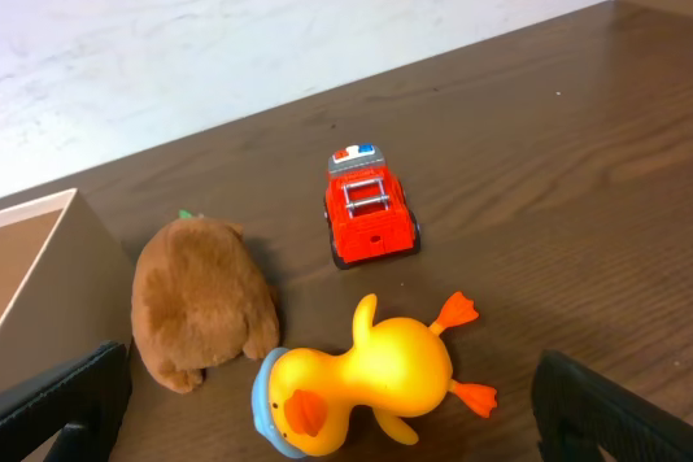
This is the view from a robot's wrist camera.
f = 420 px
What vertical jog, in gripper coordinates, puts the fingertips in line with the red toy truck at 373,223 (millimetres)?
It's 43 millimetres down in the gripper's frame.
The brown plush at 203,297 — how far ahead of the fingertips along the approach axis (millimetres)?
132 millimetres forward.
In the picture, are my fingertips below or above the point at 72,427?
The fingertips appear above the point at 72,427 in the picture.
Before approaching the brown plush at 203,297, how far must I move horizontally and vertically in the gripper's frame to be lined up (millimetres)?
To center the brown plush at 203,297 on the tool axis, the gripper moves 71 millimetres left and 67 millimetres down.
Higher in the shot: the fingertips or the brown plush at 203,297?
The brown plush at 203,297 is higher in the shot.
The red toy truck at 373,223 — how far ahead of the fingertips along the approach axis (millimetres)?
183 millimetres forward.
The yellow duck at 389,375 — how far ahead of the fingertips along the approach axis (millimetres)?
83 millimetres forward.
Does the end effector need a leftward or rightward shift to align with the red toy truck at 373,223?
Looks like right.
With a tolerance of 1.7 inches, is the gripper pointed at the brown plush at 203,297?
nope
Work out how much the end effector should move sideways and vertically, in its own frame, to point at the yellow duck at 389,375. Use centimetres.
It's 3.1 centimetres right and 7.8 centimetres down in the gripper's frame.
